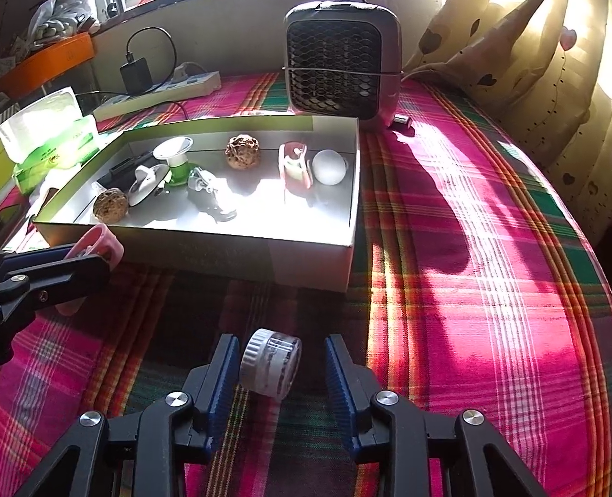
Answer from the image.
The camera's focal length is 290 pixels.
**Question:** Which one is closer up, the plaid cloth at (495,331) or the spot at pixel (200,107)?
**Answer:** The plaid cloth at (495,331).

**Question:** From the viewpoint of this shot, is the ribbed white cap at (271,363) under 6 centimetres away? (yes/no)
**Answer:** No.

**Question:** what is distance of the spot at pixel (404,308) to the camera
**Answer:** 14.5 centimetres.

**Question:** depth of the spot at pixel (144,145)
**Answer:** 26.1 centimetres.

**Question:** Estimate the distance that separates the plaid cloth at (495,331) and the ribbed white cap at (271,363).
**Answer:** 12.0 centimetres.

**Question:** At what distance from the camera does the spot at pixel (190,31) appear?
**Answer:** 46.5 centimetres.

